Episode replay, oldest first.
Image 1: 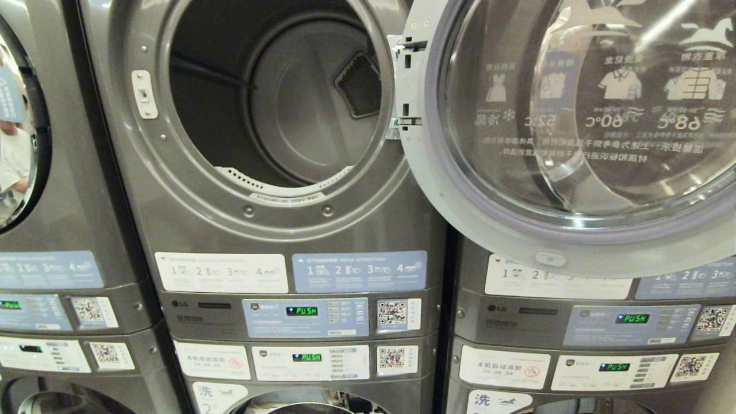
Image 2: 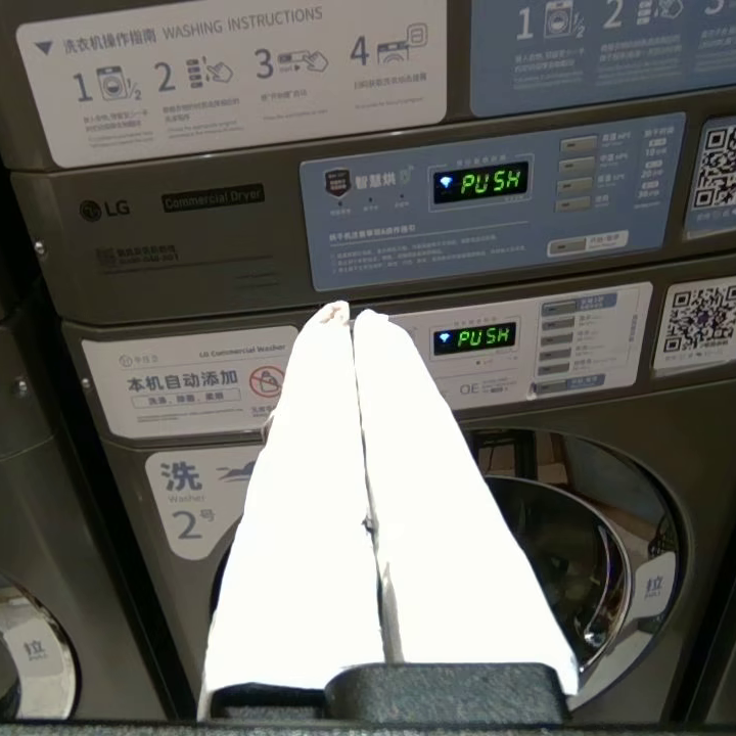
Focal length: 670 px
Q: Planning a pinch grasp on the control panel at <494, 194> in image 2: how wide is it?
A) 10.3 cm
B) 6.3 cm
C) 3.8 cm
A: A
